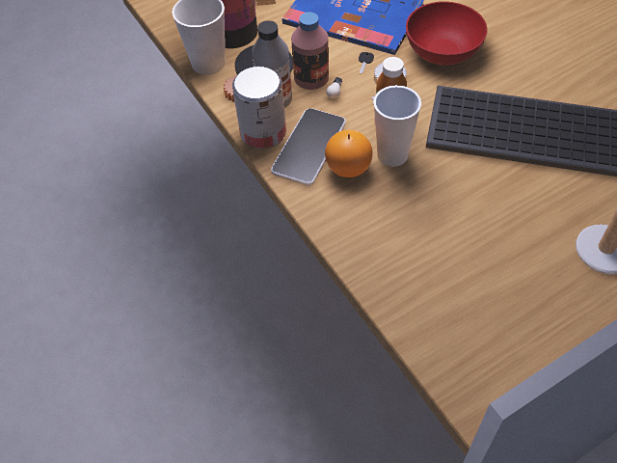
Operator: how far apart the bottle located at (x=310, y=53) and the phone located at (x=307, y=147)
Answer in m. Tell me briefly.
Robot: 0.152 meters
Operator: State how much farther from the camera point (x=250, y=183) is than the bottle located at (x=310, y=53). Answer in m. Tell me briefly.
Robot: Roughly 0.735 meters.
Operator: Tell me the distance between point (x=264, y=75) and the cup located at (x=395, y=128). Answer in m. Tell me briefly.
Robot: I get 0.213 meters.
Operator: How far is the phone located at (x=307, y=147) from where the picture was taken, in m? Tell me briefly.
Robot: It's about 1.128 meters away.
